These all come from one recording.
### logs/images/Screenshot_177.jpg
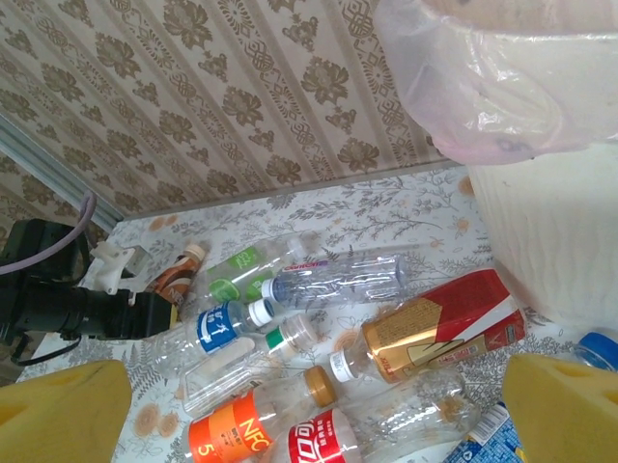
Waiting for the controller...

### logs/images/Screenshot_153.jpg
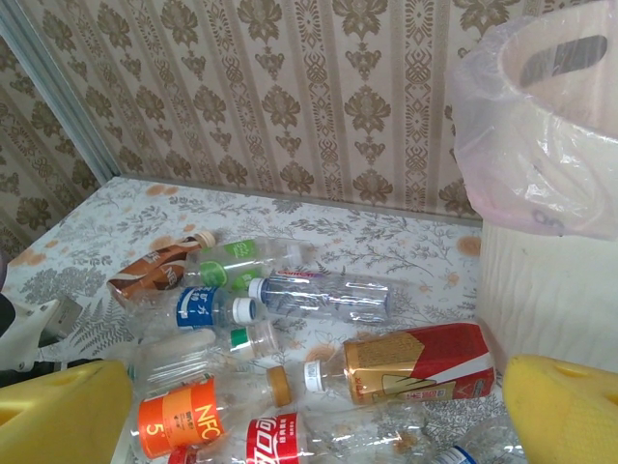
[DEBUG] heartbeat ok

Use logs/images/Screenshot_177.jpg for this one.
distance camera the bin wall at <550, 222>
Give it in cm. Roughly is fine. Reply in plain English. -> In camera coordinates, the bin wall at <550, 222> has a depth of 24 centimeters.
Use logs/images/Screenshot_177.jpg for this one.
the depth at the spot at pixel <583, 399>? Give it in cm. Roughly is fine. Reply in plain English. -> The range from the camera to the spot at pixel <583, 399> is 7 centimeters.
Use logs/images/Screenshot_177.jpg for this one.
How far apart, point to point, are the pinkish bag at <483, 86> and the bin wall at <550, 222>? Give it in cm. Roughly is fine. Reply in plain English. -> Measured point to point, the pinkish bag at <483, 86> and the bin wall at <550, 222> are 11 centimeters apart.
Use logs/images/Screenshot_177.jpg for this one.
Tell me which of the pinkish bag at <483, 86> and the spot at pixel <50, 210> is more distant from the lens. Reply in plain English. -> Depth comparison of the pinkish bag at <483, 86> and the spot at pixel <50, 210>: the farther is the spot at pixel <50, 210>.
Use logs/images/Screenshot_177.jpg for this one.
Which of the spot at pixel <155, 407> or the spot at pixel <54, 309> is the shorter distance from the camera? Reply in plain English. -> Of the spot at pixel <155, 407> and the spot at pixel <54, 309>, the one in front from the camera's view is the spot at pixel <54, 309>.
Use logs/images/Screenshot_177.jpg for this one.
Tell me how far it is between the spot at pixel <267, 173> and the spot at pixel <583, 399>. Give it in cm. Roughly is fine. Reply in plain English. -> The spot at pixel <267, 173> and the spot at pixel <583, 399> are 64 centimeters apart.
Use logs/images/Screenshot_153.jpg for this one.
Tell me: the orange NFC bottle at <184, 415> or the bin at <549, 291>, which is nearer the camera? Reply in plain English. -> Between the orange NFC bottle at <184, 415> and the bin at <549, 291>, the lens is nearest to the bin.
